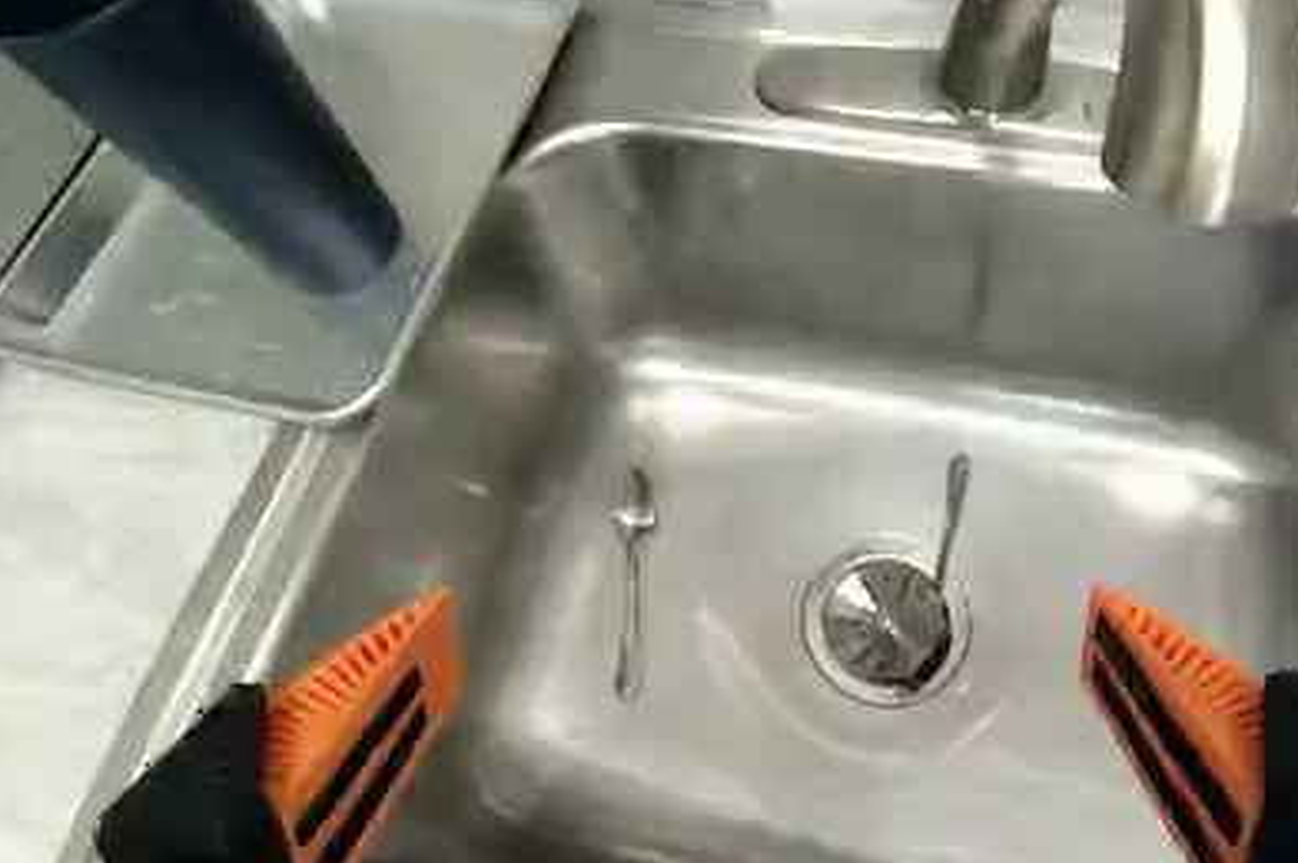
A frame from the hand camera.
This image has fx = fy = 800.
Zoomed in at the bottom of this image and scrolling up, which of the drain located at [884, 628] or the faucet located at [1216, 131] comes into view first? the drain
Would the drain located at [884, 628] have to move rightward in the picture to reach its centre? no
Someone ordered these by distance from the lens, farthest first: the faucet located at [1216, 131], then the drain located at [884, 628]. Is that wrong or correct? wrong
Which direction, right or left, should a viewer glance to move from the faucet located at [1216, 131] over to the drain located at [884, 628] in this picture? left
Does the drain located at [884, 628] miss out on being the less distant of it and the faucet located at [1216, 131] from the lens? yes
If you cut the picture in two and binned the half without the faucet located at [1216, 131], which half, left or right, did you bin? left
